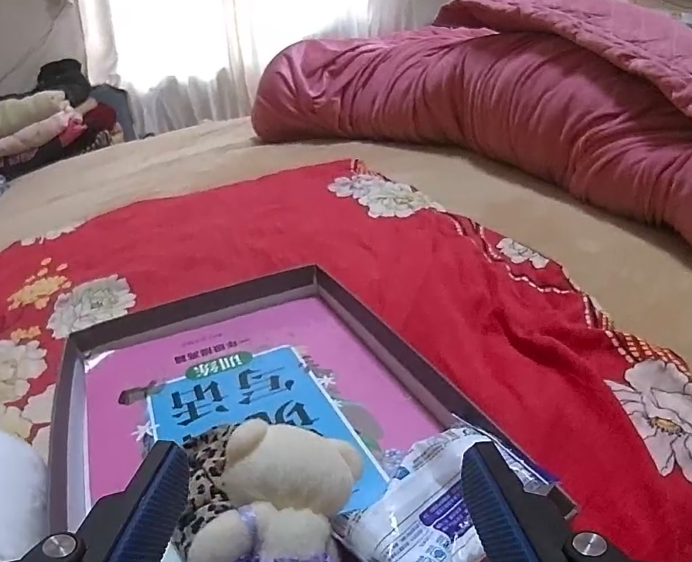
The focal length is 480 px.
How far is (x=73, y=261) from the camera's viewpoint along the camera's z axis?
1.856ft

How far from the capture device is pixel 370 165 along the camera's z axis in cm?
85.7

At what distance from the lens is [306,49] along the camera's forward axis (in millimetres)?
1128

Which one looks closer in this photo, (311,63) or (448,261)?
(448,261)

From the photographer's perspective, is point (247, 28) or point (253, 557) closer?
point (253, 557)

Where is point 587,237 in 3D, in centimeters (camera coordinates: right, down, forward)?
(27.7, -5.4, 49.9)

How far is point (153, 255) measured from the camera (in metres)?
0.55

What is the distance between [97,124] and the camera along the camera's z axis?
191.4cm

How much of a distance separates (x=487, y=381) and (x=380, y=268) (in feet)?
0.63

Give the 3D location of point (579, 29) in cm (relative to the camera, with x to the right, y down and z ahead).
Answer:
(32.8, -35.9, 54.7)

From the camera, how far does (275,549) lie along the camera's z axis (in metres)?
0.15

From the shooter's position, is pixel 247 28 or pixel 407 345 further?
pixel 247 28

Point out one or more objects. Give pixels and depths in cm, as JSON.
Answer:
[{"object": "rolled pink quilt", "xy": [569, 118], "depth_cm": 57.8}, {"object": "dark tray", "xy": [203, 311], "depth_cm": 38.2}, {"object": "white packet", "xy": [422, 526], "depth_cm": 17.4}, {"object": "leopard scrunchie", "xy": [202, 488], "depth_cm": 20.1}]

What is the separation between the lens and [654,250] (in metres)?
0.46

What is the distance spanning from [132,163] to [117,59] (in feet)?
5.13

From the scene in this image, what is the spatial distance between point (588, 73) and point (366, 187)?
0.37m

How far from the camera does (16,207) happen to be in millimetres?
1006

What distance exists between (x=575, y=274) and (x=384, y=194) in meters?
0.30
